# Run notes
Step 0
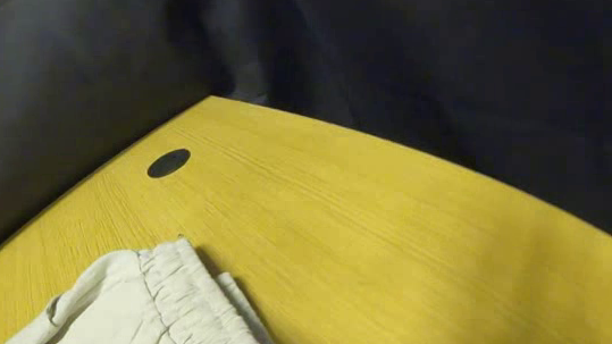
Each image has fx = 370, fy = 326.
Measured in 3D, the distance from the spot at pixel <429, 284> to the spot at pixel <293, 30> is 61.8 centimeters.
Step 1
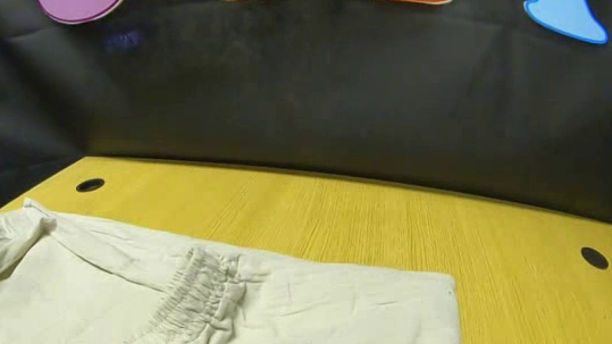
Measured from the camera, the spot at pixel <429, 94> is 52.3 centimeters away.
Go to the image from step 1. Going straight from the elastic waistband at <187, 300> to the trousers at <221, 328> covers 4.1 centimeters.
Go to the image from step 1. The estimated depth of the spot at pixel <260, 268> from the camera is 36.2 centimeters.
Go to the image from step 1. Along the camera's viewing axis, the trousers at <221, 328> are 27.0 centimeters out.
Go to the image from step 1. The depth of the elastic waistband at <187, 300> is 26.4 centimeters.
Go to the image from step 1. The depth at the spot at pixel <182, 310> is 25.9 centimeters.
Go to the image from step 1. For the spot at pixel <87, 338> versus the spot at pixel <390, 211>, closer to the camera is the spot at pixel <87, 338>.
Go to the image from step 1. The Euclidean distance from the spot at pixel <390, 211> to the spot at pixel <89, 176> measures 59.1 centimeters.
